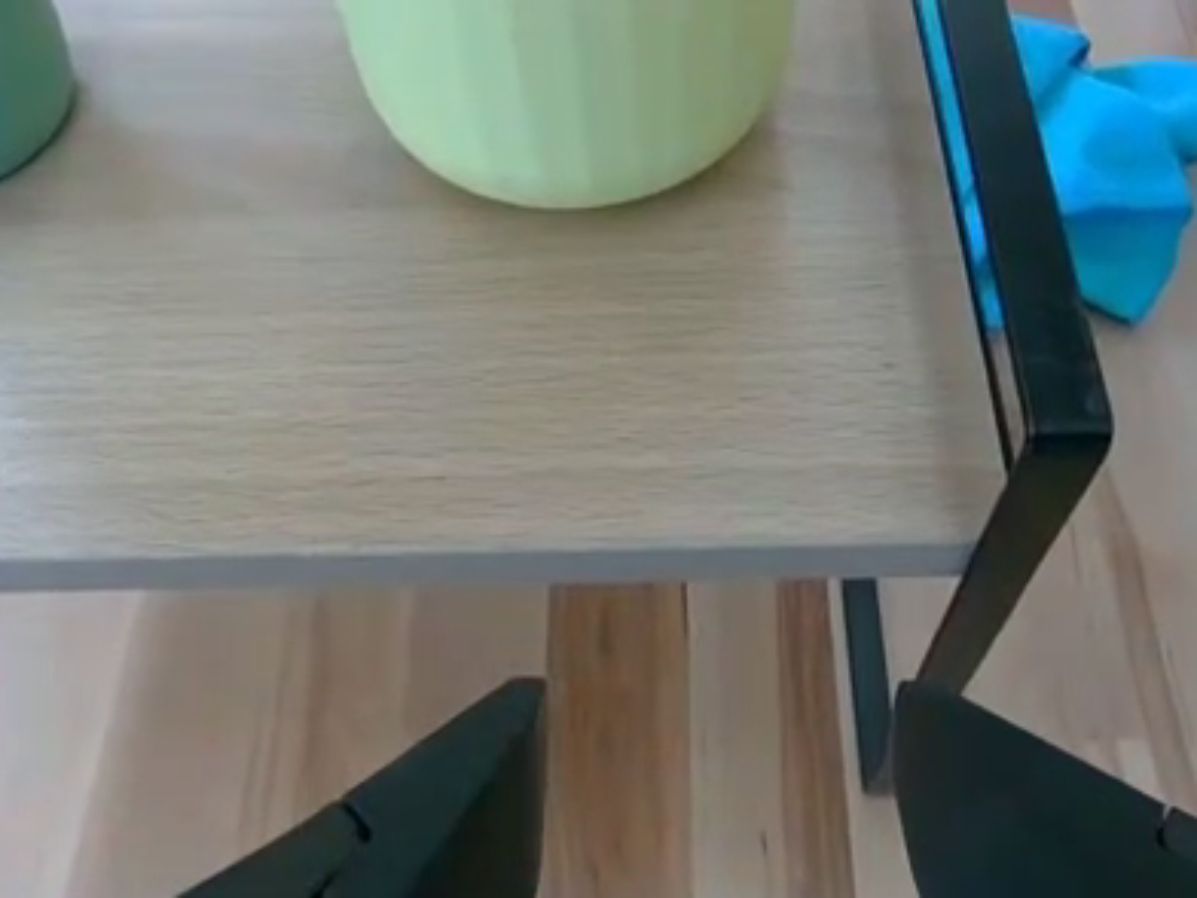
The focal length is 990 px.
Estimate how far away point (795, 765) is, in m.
0.29
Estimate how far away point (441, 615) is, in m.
0.31
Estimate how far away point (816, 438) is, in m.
0.16
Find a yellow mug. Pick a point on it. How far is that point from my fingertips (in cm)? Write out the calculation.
Where the fingertips would meet: pixel (739, 732), depth ≈ 11.0 cm
Yellow mug: pixel (563, 102), depth ≈ 16.2 cm
Forward = object depth − fingertip depth = 16.2 − 11.0 = 5.2 cm
Right of the fingertips ≈ -2.4 cm
Down from the fingertips ≈ -9.4 cm
Distance = √(forward² + right² + down²) = √(5.2² + (-2.4)² + (-9.4)²) = 11.0 cm
